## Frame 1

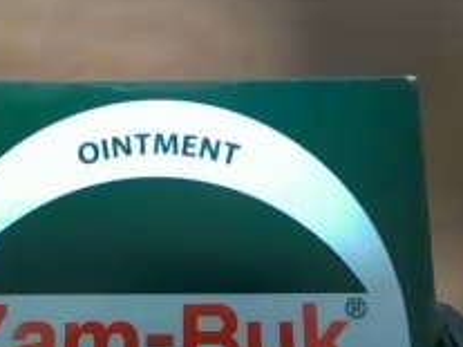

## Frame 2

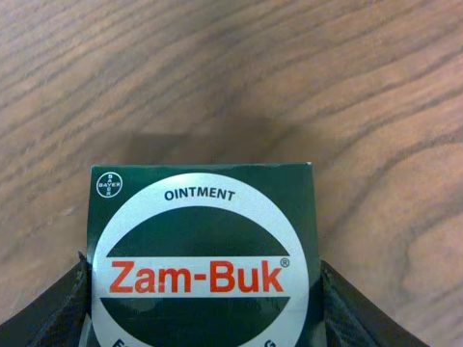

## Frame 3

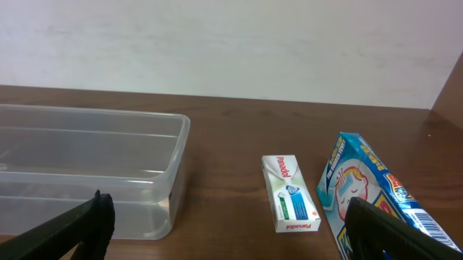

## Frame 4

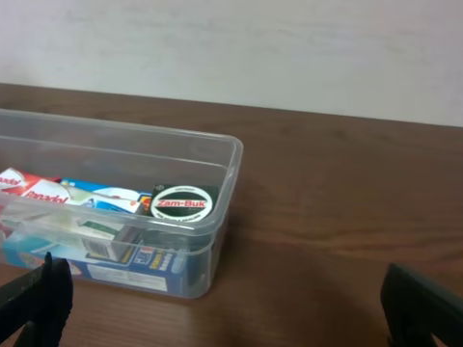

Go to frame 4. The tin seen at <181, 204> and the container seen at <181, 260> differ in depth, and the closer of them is the container.
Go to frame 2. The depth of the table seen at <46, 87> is 119 mm.
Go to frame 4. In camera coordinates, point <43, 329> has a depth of 82 mm.
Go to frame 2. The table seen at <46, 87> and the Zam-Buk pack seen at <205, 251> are 96 mm apart.
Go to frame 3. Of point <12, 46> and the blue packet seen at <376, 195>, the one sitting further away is point <12, 46>.
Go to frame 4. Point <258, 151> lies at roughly 477 mm from the camera.
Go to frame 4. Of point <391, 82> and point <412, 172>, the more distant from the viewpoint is point <391, 82>.
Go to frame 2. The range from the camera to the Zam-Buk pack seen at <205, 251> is 79 mm.
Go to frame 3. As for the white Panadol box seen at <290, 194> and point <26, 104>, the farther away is point <26, 104>.
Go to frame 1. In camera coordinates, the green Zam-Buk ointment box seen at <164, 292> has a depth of 81 mm.
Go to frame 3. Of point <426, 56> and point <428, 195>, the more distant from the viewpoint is point <426, 56>.
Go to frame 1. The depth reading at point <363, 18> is 282 mm.
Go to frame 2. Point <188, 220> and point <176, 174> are 13 mm apart.
